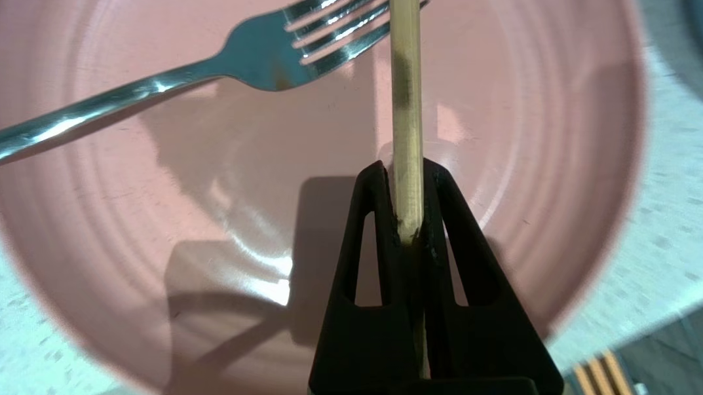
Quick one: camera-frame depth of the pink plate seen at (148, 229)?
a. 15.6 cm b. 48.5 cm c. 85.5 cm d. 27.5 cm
a
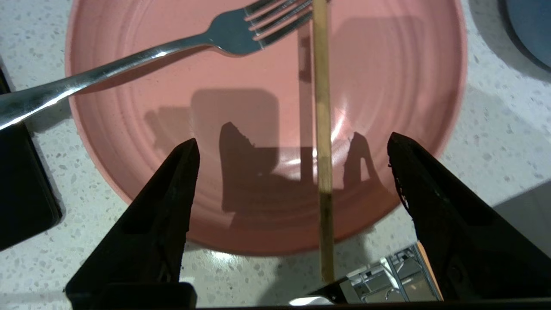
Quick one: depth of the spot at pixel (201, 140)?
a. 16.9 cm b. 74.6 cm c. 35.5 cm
a
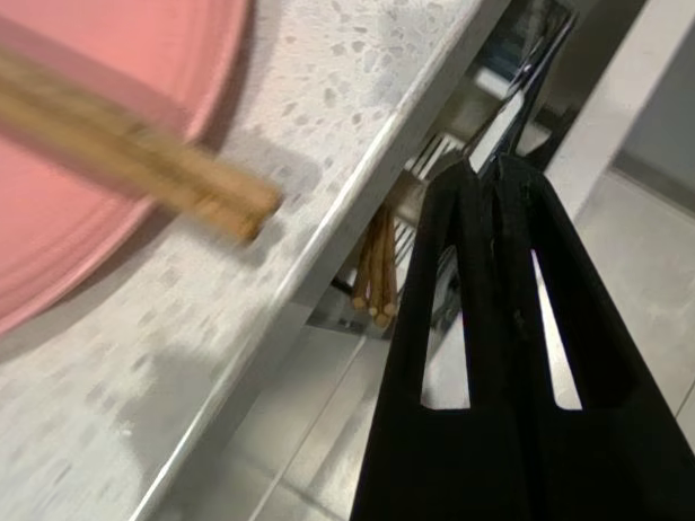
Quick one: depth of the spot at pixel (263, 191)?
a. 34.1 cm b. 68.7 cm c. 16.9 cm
c
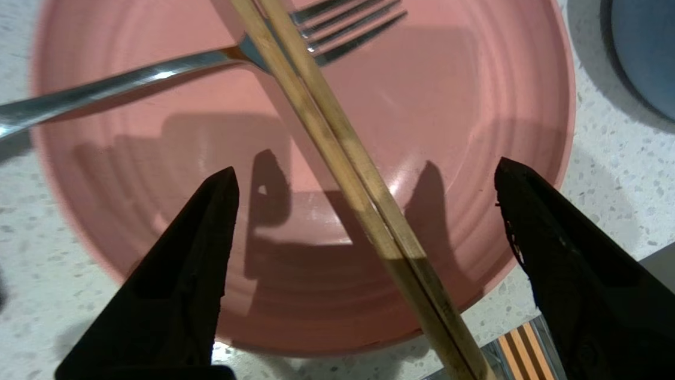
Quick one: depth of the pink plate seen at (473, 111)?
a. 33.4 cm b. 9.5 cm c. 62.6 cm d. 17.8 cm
d
